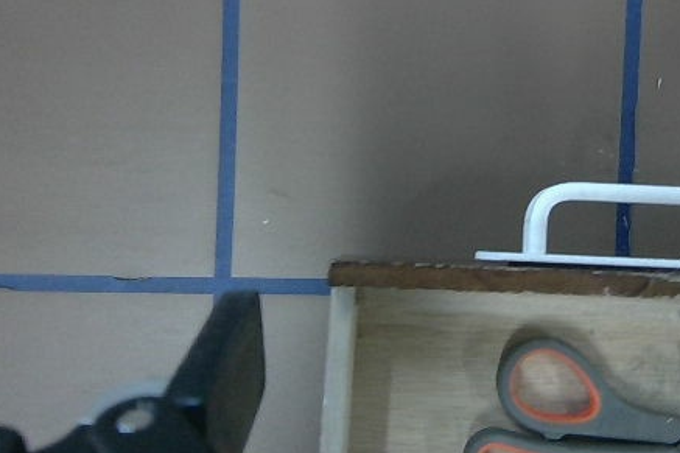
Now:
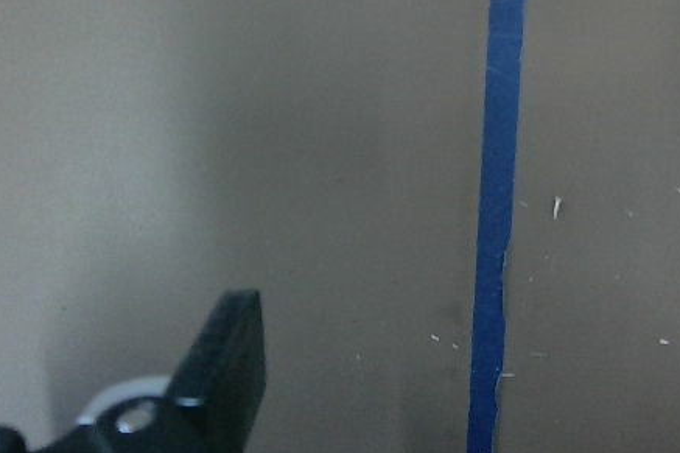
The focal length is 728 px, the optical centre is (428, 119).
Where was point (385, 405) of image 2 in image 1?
hidden
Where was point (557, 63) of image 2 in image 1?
[658, 13]
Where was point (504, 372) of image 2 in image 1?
[636, 170]
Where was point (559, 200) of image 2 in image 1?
[660, 79]
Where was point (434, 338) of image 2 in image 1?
[597, 150]
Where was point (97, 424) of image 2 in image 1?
on the gripper
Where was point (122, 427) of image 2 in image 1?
on the gripper
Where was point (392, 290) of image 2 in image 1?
[580, 125]
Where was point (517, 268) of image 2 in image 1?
[640, 113]
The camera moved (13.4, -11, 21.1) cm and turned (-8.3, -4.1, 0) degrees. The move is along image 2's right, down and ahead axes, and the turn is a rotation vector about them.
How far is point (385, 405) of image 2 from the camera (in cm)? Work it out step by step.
Same point in image 1: hidden, so can't triangulate
Depth by eye ≈ 22.3 cm
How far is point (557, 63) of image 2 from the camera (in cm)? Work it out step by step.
Same point in image 1: (658, 13)
Lens distortion: small
Corrected for the turn = (658, 13) rotated by (8.3, 4.1, 0) degrees = (726, -102)
Parallax in x = 726 - 557 = 169 px
Pixels from centre = 726 - 428 = 298 px
Depth = (focal length × move right - pixels from centre × move ahead) / parallax = (728 × 13.4 - 298 × 21.1) / 169 = (9755.2 - 6287.8) / 169 = 3467.4 / 169 = 20.5 cm
